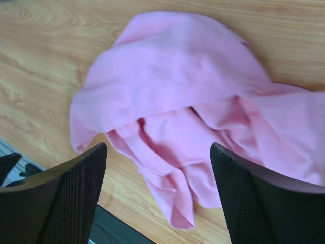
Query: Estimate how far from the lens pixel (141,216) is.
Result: 15.8 inches.
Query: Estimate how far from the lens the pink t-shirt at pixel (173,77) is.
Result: 9.1 inches.
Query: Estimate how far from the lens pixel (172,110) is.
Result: 9.6 inches.
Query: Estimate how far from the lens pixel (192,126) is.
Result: 10.0 inches.
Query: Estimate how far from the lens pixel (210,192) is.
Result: 11.6 inches.
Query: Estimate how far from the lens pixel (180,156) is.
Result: 11.3 inches.
